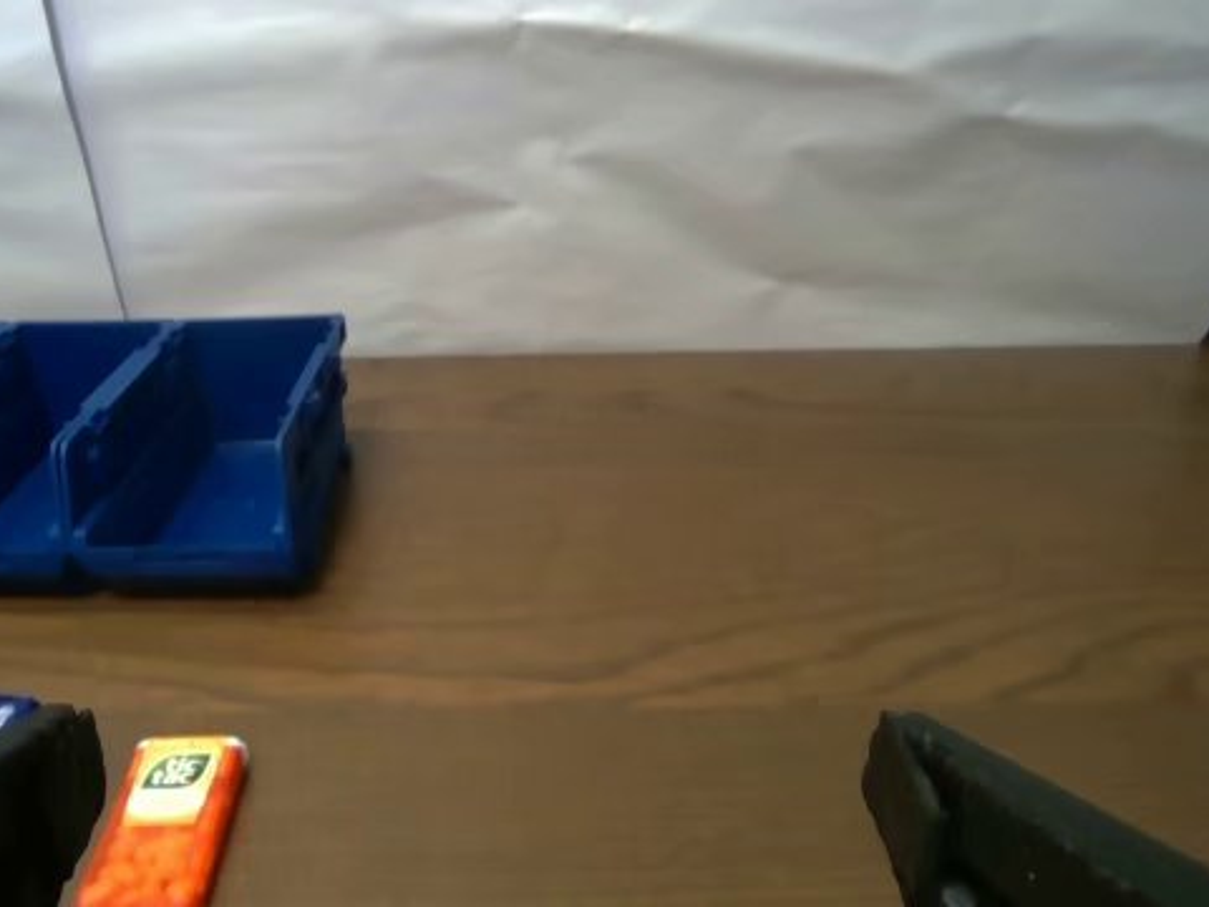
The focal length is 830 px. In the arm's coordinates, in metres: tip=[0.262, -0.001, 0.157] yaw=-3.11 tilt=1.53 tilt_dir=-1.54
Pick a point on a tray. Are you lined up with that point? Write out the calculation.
Tray: pixel (195, 515)
Where the gripper would land if lowered vertically: below the image
Gap right in the image: about -0.167 m
Gap up in the image: about 0.286 m
Image right, in the arm's axes = (cos(yaw), sin(yaw)) = (cos(-3.11), sin(-3.11)) = (-1.000, -0.032)
Image up, in the arm's axes = (-sin(yaw), cos(yaw)) = (0.032, -1.000)
Move = gap right * image right + gap up * image up = -0.167 * (-1.000, -0.032) + 0.286 * (0.032, -1.000) = (0.176, -0.281) m
Goal = tip + move = (0.262, -0.001) + (0.176, -0.281) = (0.438, -0.282) m
Distance to move = sqrt(0.176^2 + (-0.281)^2) = 0.332 m
Lined up (within 0.02 m)? 0.332 >= 0.02, so no
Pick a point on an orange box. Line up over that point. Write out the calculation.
Orange box: pixel (170, 812)
Where the gripper would land if lowered vertically: below the image
Gap right in the image: about -0.110 m
Gap up in the image: about 0.097 m
Image right, in the arm's axes = (cos(yaw), sin(yaw)) = (cos(-3.11), sin(-3.11)) = (-1.000, -0.032)
Image up, in the arm's axes = (-sin(yaw), cos(yaw)) = (0.032, -1.000)
Move = gap right * image right + gap up * image up = -0.110 * (-1.000, -0.032) + 0.097 * (0.032, -1.000) = (0.113, -0.093) m
Goal = tip + move = (0.262, -0.001) + (0.113, -0.093) = (0.375, -0.094) m
Distance to move = sqrt(0.113^2 + (-0.093)^2) = 0.146 m
Lined up before moving (within 0.02 m)? 0.146 >= 0.02, so no
